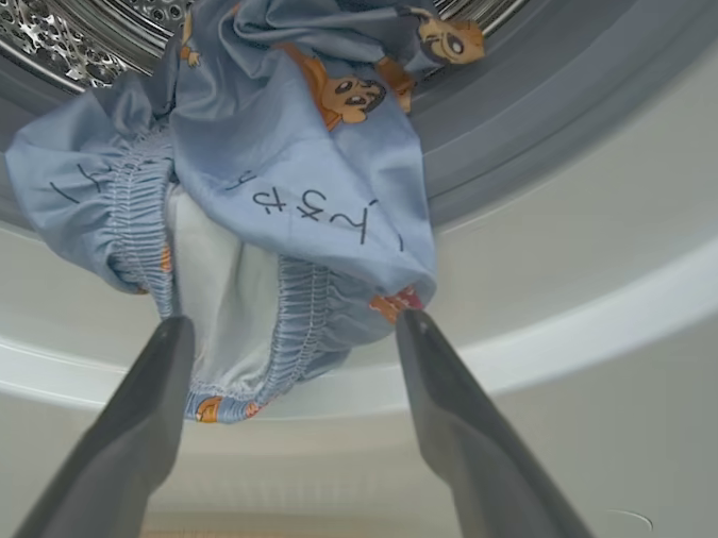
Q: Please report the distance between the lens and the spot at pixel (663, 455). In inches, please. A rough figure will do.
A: about 11 inches
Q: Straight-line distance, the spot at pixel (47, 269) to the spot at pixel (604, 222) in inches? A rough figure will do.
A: about 9 inches
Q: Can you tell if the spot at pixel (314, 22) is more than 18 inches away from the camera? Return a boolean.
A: false
